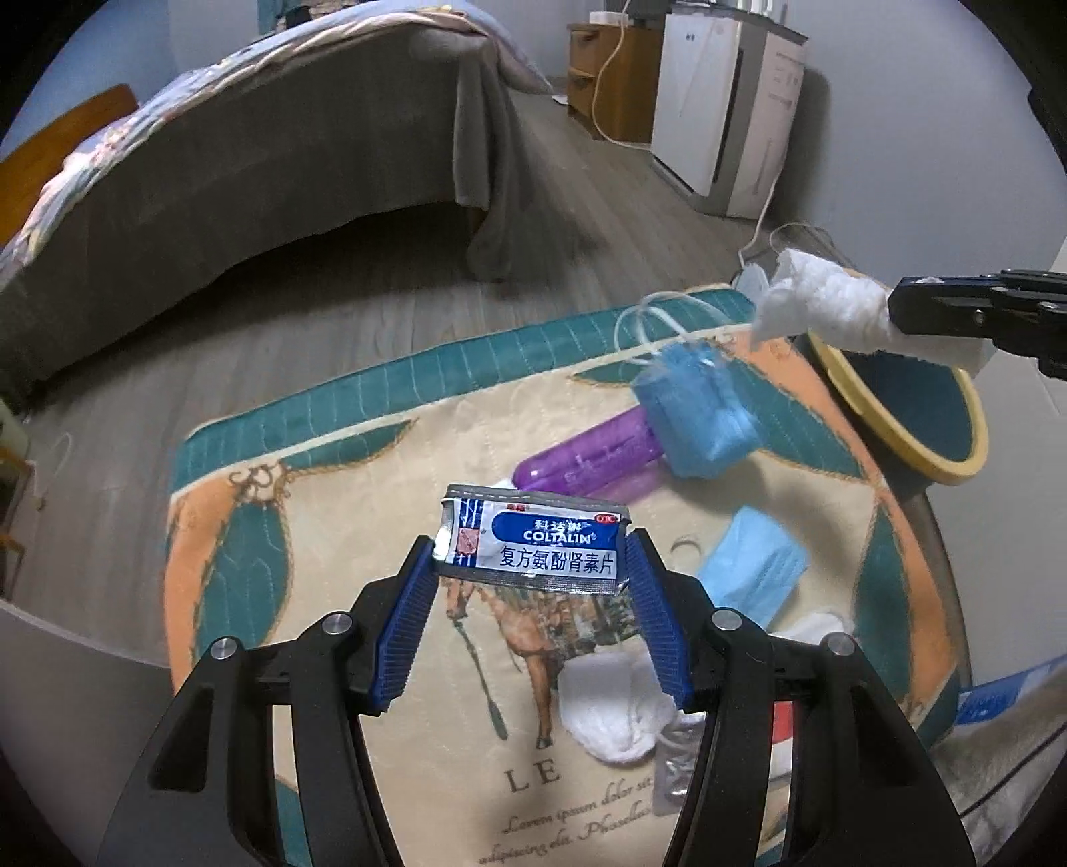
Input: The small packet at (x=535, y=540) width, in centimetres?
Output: ~2.8 centimetres
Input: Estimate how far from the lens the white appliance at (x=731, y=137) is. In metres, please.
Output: ~0.702 metres
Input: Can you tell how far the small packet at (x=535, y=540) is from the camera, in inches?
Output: ~4.5 inches
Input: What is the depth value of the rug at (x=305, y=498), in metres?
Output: ~0.221 metres
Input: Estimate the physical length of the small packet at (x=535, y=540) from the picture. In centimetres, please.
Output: ~5.3 centimetres
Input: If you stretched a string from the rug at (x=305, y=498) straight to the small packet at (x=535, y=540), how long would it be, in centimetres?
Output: ~17.7 centimetres
